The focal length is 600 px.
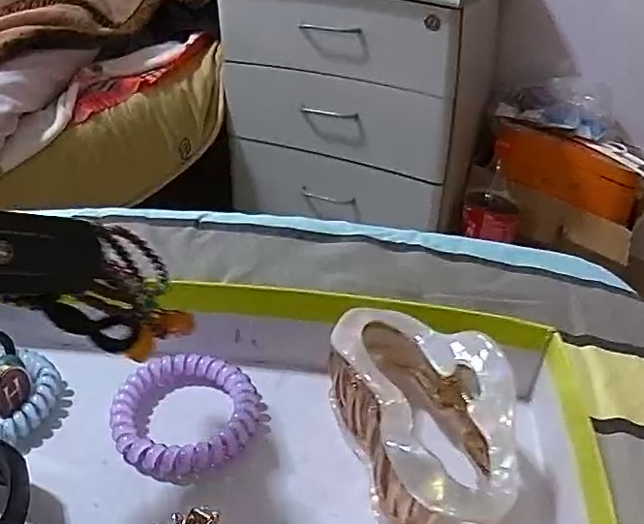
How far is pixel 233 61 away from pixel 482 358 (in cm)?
87.7

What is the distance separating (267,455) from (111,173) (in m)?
0.739

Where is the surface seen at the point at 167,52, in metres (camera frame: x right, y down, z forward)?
(-0.240, -0.371, 0.970)

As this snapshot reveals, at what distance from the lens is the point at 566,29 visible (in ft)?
3.618

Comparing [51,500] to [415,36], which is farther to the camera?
[415,36]

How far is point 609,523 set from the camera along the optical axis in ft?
0.468

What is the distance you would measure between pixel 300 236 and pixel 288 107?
2.304ft

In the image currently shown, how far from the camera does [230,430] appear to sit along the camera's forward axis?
0.603 feet

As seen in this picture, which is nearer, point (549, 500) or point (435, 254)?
point (549, 500)

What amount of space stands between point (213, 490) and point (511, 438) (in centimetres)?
9.2

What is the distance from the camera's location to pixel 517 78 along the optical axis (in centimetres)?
118.1

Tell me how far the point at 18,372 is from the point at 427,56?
0.771 metres

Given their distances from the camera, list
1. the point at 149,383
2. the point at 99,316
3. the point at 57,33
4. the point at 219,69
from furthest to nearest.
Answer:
the point at 219,69 > the point at 57,33 > the point at 149,383 > the point at 99,316

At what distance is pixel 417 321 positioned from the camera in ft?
0.694

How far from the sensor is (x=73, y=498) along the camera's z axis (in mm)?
162

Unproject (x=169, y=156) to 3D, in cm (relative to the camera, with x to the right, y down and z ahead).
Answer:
(-23.5, -17.5, 93.6)

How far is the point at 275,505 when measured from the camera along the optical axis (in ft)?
0.561

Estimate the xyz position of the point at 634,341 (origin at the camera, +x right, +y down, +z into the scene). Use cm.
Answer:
(15.8, 2.7, 26.7)

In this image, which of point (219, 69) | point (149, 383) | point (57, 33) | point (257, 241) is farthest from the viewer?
point (219, 69)

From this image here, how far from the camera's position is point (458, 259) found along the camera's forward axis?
303mm

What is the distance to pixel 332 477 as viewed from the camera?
0.599 ft

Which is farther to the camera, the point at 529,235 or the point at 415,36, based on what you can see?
the point at 529,235
